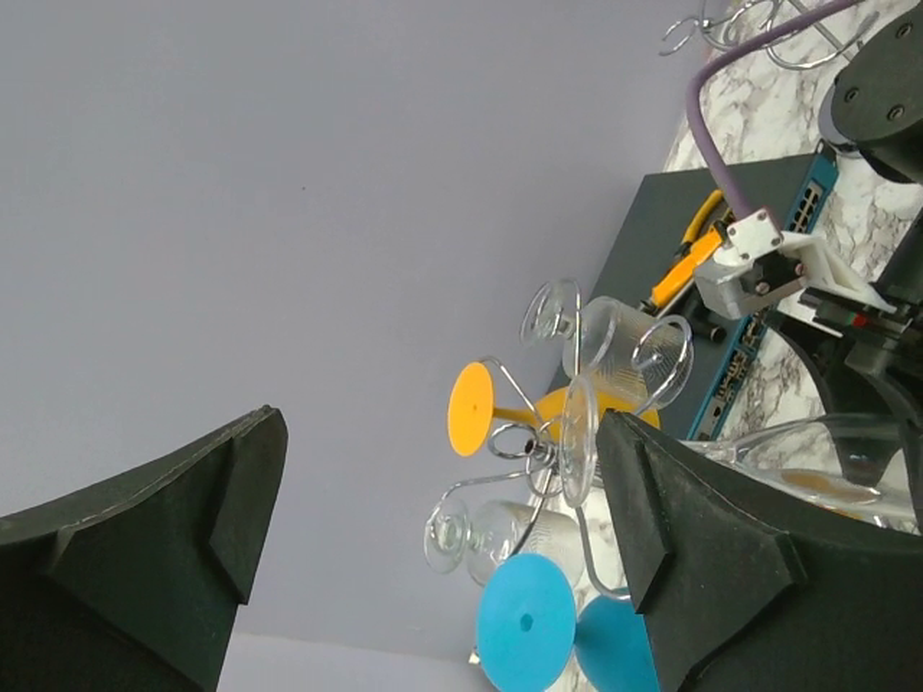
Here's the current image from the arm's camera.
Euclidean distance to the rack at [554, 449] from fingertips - 237 mm
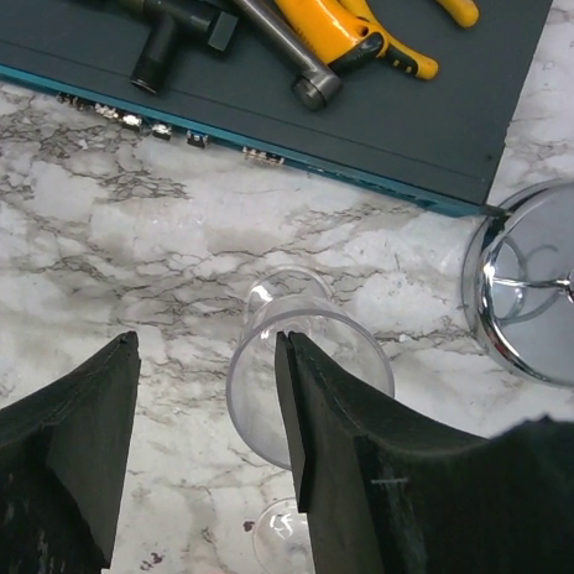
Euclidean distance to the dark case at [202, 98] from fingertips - 217 mm
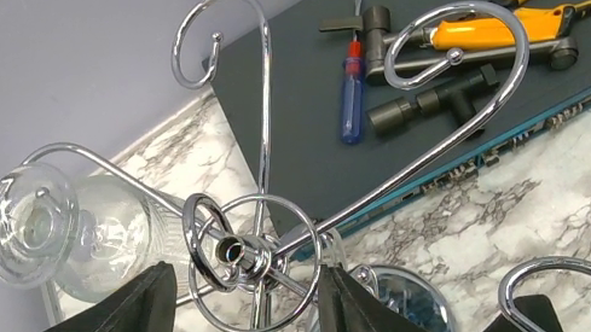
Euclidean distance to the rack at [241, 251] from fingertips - 14 mm
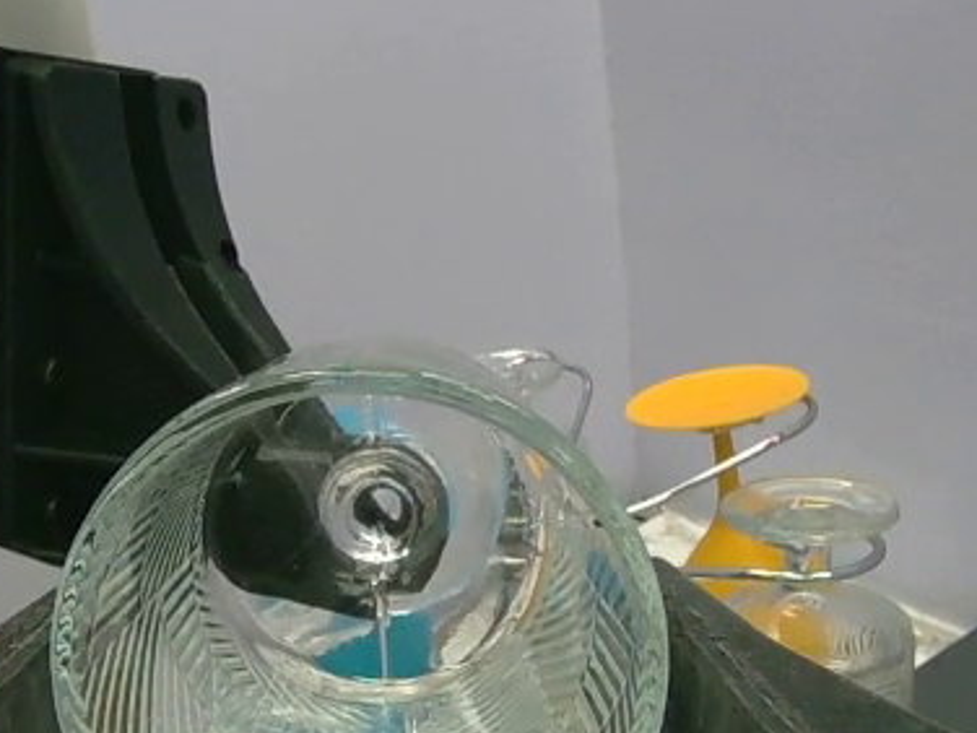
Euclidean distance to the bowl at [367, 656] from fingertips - 11 mm
